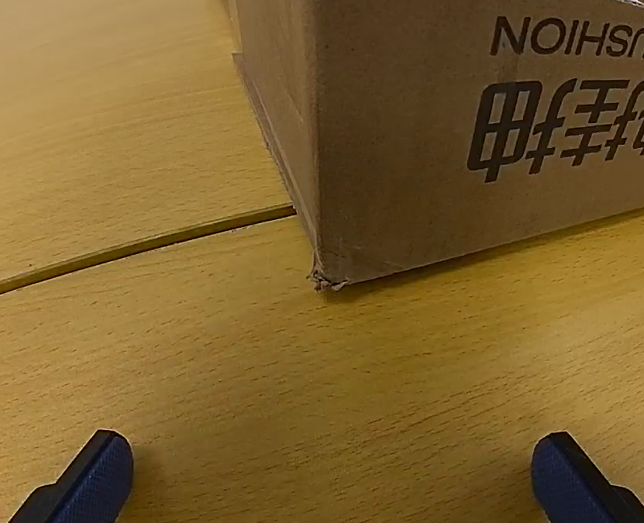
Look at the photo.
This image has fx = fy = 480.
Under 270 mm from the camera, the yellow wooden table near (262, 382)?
yes

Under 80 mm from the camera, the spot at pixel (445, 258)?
no

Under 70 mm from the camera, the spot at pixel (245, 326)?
no

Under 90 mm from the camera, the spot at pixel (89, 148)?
no

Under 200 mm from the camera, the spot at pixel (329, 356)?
yes

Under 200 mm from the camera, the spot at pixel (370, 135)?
yes

